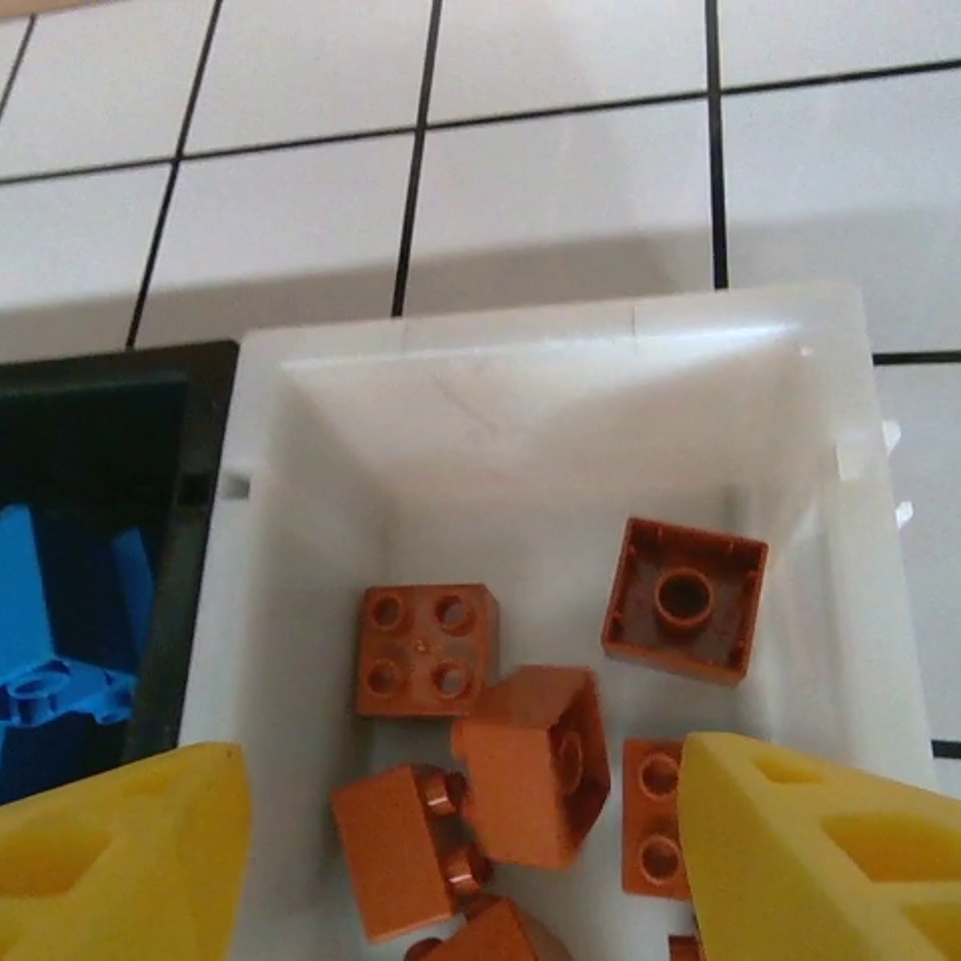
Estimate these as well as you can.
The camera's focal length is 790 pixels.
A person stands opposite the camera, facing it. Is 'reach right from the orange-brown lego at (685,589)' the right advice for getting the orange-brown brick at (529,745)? yes
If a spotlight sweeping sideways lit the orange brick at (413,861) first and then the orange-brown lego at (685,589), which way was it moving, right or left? right
